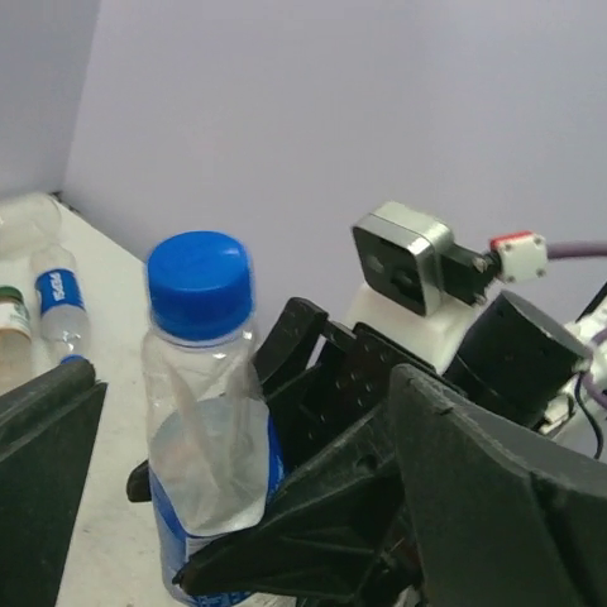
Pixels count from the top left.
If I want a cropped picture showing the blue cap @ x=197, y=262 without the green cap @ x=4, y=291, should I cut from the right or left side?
left
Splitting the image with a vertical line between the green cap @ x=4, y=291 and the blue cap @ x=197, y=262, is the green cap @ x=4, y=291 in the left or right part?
left
